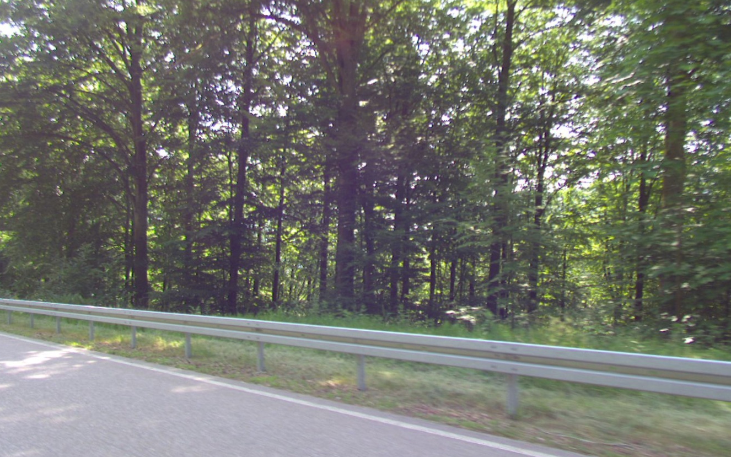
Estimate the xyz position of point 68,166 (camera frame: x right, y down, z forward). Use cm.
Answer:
(-2016, -408, 3663)

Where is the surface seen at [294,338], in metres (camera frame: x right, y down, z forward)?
(-0.99, 1.49, 7.53)

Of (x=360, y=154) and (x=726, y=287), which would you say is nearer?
(x=726, y=287)

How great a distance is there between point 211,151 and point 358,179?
663cm

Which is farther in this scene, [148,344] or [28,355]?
[148,344]

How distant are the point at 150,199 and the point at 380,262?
2272cm

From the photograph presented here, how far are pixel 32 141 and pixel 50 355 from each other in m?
25.6

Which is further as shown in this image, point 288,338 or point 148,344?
point 148,344

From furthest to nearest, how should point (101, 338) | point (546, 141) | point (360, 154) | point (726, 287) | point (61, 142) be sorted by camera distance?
point (61, 142), point (546, 141), point (360, 154), point (101, 338), point (726, 287)

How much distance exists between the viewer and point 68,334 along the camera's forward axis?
13381mm

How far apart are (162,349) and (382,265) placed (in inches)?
378

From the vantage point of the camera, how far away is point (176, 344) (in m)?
11.0

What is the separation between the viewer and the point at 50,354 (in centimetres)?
1013

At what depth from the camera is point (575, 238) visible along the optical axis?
11.6m

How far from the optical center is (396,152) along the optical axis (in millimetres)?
19164

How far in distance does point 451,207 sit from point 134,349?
1294 centimetres

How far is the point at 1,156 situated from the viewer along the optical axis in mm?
28221

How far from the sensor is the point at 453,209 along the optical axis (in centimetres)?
2030

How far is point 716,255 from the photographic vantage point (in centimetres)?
966

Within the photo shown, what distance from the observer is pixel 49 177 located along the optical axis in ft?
108

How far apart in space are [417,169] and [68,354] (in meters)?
15.5

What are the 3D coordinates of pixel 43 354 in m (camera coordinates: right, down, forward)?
(-6.08, 2.30, 9.98)

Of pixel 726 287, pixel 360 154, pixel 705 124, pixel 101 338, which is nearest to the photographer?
pixel 705 124
